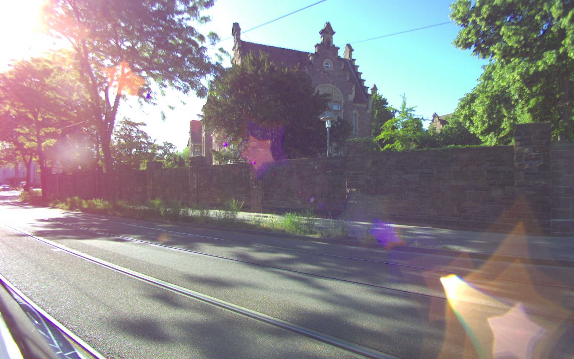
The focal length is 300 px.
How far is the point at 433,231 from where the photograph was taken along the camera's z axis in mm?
8269

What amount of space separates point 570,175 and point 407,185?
375 centimetres

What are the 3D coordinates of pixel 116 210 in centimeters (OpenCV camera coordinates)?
(-848, 157, 1519)

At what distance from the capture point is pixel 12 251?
22.4 ft

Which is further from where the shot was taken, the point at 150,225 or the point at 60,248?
the point at 150,225

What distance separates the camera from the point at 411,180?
9.36 meters

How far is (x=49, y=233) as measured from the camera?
31.4 feet

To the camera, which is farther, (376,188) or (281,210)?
(281,210)

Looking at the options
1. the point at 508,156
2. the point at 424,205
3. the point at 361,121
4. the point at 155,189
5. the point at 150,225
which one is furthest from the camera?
the point at 361,121

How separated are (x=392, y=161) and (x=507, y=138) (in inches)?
406

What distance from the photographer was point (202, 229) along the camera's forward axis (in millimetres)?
10048

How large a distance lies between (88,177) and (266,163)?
20.7 meters

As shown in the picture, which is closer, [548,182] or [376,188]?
[548,182]

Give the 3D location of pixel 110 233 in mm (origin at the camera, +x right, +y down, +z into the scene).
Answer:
(-5532, 1731, 9612)

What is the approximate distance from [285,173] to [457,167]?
634 centimetres

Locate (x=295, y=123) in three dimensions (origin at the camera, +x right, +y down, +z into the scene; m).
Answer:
(0.75, -3.02, 16.80)

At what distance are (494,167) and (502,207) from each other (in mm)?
1048

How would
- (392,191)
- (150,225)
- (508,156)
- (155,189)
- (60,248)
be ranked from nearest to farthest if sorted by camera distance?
(60,248) → (508,156) → (392,191) → (150,225) → (155,189)

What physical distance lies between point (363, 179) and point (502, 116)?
9150 mm

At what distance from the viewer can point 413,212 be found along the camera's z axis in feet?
30.7

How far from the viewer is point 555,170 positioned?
7.25 metres

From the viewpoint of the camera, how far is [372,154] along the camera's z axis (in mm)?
10119

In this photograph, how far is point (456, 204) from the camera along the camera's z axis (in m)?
8.56
